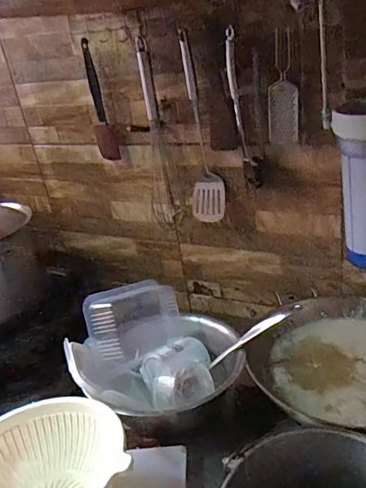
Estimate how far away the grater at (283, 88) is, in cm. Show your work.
Edges: (284, 27), (283, 145)
Actual span ≈ 21.6 cm
Span in pixels = √((284 − 283)² + (145 − 27)²) = 118 px
Focal length ≈ 440 px
Depth = focal length × actual span ÷ span in pixels = 440 × 21.6 ÷ 118 = 80.5 cm
